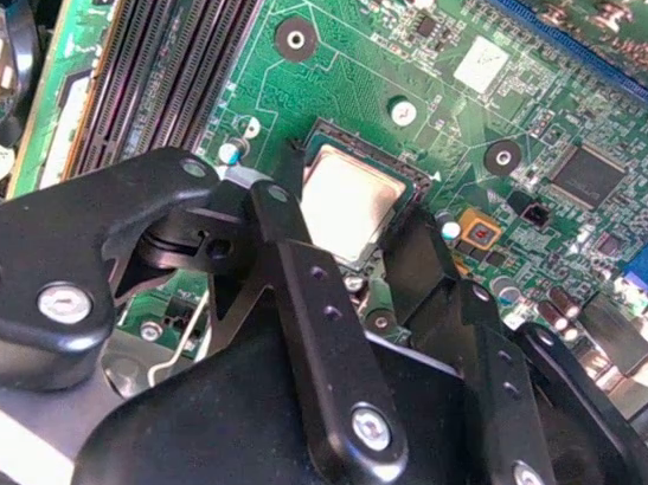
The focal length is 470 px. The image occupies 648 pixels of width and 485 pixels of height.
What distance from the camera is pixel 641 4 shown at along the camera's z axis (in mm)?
78

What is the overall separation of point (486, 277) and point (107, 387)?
0.464 ft

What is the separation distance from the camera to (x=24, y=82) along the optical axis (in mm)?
102

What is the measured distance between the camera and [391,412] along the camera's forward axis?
68mm

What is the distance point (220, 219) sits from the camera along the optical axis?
0.10 m

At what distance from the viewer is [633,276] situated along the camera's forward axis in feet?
0.56

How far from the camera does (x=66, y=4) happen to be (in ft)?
0.30

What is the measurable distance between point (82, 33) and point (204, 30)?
0.106ft

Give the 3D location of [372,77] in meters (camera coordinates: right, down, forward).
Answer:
(0.015, -0.050, 0.139)

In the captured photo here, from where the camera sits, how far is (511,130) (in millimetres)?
148

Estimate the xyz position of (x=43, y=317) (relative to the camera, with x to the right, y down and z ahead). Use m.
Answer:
(-0.036, 0.010, 0.060)

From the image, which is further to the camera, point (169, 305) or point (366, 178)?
point (169, 305)

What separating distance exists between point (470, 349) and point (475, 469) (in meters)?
0.03

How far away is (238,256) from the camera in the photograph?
0.348 ft

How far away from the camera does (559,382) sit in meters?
0.11

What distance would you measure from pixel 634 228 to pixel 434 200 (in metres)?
0.07

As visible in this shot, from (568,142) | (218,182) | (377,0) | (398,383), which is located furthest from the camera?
(568,142)

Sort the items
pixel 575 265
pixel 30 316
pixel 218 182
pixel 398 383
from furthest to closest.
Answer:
1. pixel 575 265
2. pixel 218 182
3. pixel 398 383
4. pixel 30 316

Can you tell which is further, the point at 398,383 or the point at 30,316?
the point at 398,383

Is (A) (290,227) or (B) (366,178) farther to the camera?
(B) (366,178)

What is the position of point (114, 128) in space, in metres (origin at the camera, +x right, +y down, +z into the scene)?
(-0.063, -0.034, 0.137)

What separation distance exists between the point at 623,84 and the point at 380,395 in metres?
0.12

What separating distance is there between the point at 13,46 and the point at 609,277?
7.86 inches
